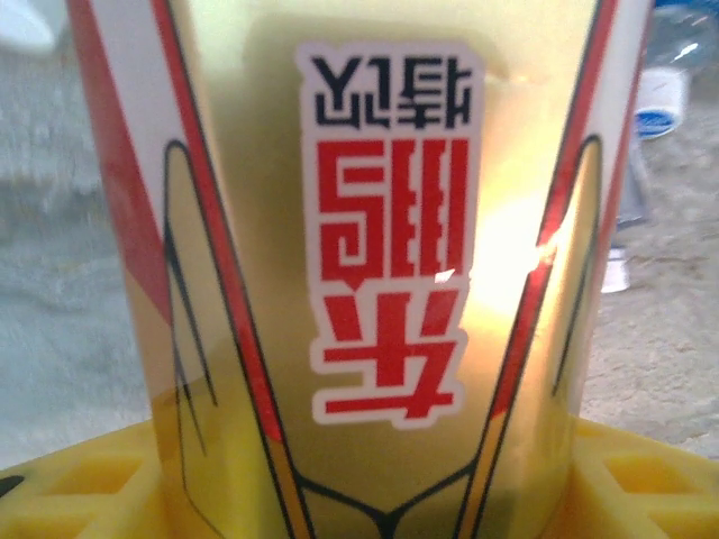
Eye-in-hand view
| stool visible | no |
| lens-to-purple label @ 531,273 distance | not in the image |
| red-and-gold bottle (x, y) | 382,225 |
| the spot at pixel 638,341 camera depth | 9.3 inches |
